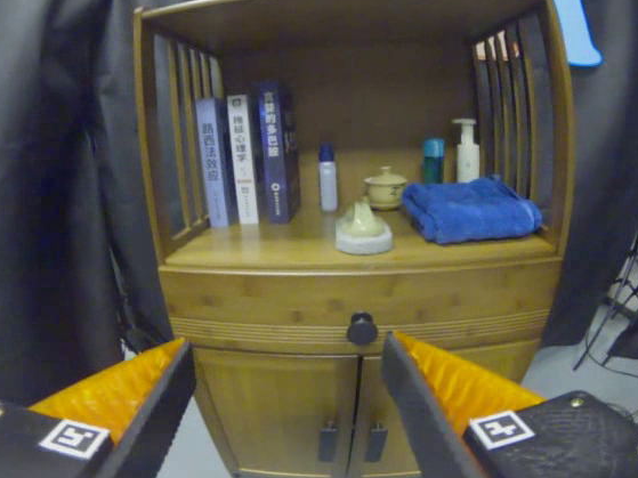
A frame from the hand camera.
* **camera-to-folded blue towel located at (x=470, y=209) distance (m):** 0.48
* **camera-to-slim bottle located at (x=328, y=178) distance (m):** 0.68
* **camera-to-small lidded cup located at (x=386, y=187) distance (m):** 0.66
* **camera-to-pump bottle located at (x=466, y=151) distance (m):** 0.65
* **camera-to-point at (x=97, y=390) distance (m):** 0.10
